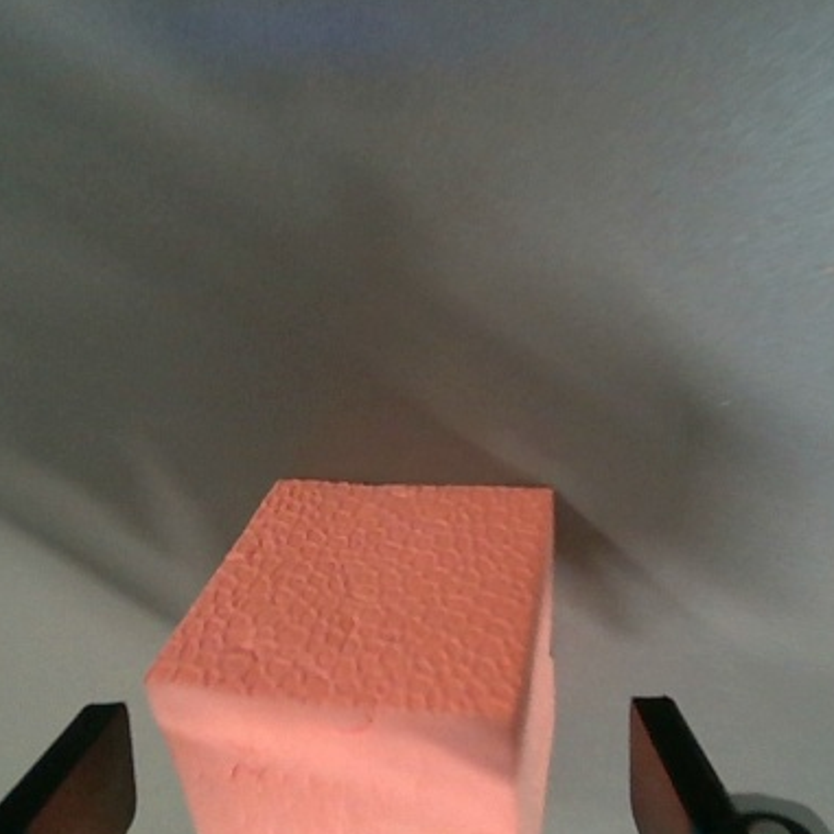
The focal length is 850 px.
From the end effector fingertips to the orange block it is 4.3 cm.
